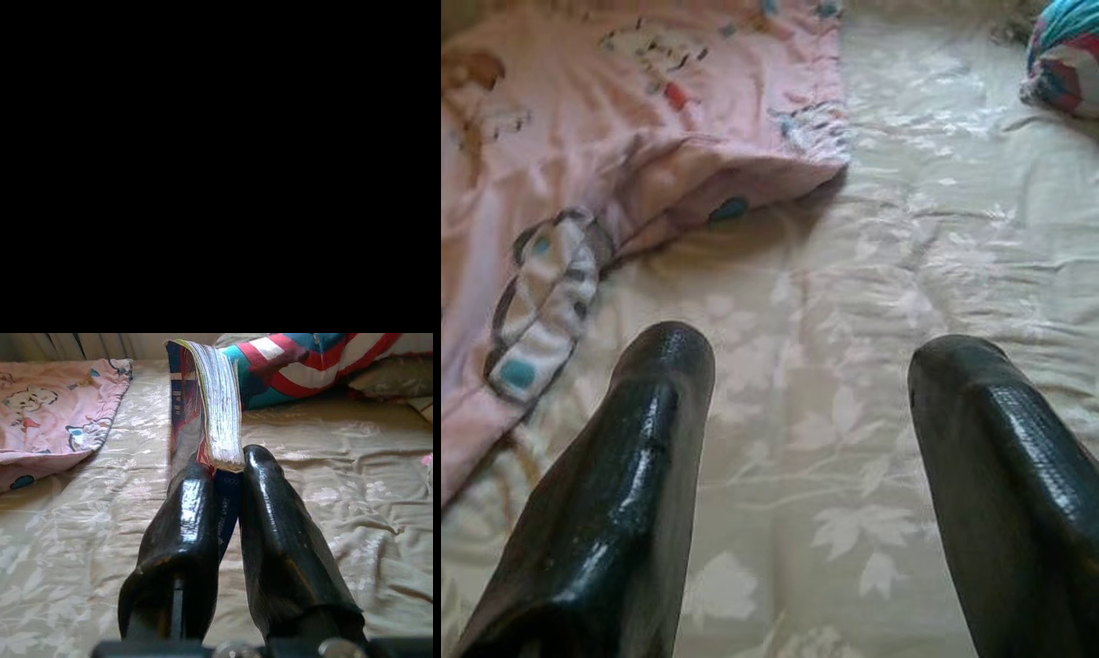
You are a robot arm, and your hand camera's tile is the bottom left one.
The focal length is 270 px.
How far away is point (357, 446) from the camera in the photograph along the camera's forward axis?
2.381 ft

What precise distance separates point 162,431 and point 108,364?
1.717 feet

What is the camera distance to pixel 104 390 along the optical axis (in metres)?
0.998

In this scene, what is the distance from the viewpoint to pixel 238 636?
39.2 cm

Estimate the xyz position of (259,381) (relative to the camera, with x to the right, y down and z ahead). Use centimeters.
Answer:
(13.4, -33.8, 81.1)

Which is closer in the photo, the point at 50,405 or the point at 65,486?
the point at 65,486

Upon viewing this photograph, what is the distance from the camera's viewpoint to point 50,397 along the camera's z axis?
0.971 meters

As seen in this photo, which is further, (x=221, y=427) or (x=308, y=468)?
(x=308, y=468)

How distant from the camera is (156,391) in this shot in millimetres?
1037

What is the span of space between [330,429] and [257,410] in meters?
0.233

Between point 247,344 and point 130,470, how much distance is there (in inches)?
21.03

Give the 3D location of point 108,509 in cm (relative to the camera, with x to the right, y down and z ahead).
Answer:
(-23.4, 3.3, 59.6)

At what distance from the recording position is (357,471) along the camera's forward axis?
661 mm

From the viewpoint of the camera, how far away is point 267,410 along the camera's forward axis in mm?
877

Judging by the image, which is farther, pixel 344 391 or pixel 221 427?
pixel 344 391

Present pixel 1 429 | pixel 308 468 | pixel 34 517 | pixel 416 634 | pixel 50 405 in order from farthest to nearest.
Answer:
pixel 50 405
pixel 1 429
pixel 308 468
pixel 34 517
pixel 416 634

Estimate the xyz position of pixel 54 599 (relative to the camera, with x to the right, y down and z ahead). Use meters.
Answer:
(-0.263, 0.174, 0.444)

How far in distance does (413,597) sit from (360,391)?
691 mm

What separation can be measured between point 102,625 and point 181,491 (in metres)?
0.429

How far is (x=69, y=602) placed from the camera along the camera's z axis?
0.440m

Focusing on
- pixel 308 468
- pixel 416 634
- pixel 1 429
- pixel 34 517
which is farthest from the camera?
pixel 1 429

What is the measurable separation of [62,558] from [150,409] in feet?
1.942

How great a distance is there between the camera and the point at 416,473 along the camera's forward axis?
641 millimetres
